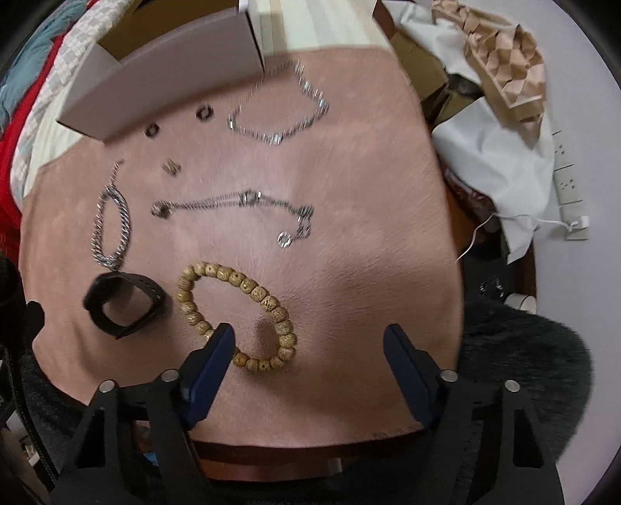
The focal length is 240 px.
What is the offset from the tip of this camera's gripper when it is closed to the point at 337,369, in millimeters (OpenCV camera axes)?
(18, 33, 18)

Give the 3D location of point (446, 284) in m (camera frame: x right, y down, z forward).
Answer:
(0.094, 0.013, 0.144)

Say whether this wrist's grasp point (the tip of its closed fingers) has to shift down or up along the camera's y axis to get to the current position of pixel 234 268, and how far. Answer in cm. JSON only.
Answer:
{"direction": "up", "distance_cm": 3.4}

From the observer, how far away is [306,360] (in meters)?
0.148

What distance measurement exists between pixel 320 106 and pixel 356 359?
175mm

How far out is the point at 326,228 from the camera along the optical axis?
145mm

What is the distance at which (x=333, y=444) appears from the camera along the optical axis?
0.485 ft

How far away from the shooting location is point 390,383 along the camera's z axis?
0.146 m

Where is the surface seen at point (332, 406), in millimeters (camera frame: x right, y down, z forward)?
(17, 101, 148)

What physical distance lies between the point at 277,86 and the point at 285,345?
18.6cm

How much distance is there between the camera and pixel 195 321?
14.9 cm

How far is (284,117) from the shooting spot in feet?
0.473

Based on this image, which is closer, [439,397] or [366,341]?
[439,397]

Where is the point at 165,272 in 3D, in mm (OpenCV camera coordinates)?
(-102, 5, 150)

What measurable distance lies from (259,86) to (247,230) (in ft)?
0.379

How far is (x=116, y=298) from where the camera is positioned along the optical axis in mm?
152

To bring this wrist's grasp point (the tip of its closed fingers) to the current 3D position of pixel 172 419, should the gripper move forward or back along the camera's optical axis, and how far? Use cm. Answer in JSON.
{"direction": "back", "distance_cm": 7.8}

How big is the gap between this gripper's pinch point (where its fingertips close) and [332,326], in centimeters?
2.3

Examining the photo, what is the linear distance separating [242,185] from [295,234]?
0.048m

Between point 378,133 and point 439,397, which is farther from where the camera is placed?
point 378,133

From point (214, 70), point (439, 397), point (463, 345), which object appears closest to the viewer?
point (439, 397)

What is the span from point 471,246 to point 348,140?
594 mm

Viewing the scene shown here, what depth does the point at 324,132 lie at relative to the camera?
0.471 feet

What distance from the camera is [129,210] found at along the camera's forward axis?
0.151 metres

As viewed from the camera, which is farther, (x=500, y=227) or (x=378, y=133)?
(x=500, y=227)

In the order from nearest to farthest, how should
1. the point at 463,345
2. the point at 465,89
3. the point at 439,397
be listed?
the point at 439,397
the point at 463,345
the point at 465,89

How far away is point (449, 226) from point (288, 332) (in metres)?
0.130
